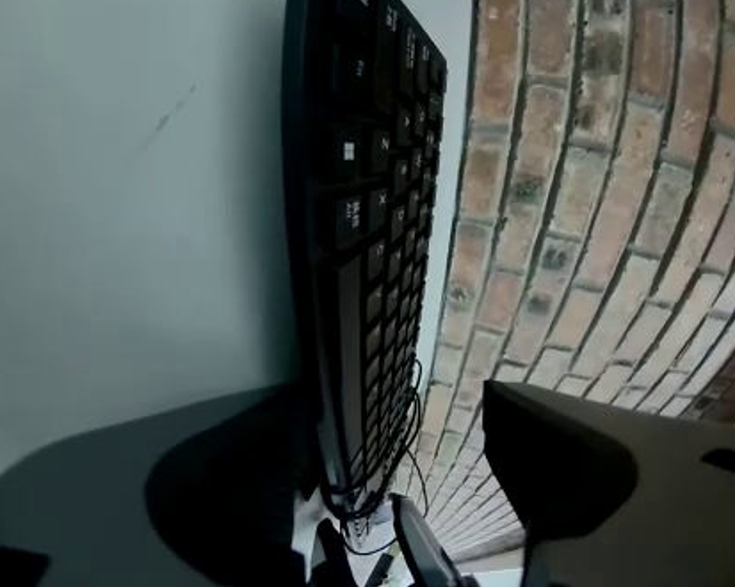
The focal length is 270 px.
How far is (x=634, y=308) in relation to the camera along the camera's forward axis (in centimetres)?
23.2

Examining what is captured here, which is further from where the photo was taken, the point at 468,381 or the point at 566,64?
the point at 468,381

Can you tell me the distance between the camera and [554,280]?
0.273 meters

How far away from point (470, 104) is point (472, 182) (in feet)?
0.272

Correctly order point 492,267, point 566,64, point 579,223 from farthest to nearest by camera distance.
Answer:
point 492,267 → point 579,223 → point 566,64

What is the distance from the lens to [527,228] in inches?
10.08

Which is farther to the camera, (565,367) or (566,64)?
(565,367)

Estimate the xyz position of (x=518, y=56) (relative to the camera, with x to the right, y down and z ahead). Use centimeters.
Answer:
(13.2, -21.3, 16.2)

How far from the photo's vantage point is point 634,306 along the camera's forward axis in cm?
23.1

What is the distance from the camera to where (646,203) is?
0.558 ft

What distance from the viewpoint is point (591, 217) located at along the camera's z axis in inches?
8.30

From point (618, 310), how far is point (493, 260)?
17.2 centimetres

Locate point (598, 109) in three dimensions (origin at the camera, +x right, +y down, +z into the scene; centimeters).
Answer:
(20.3, -16.0, 15.1)

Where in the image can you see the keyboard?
[360, 216]

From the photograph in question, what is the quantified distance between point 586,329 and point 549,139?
0.246m

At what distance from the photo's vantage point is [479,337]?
1.259 feet

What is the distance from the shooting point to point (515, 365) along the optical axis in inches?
14.97

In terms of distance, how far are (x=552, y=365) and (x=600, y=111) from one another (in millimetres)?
342
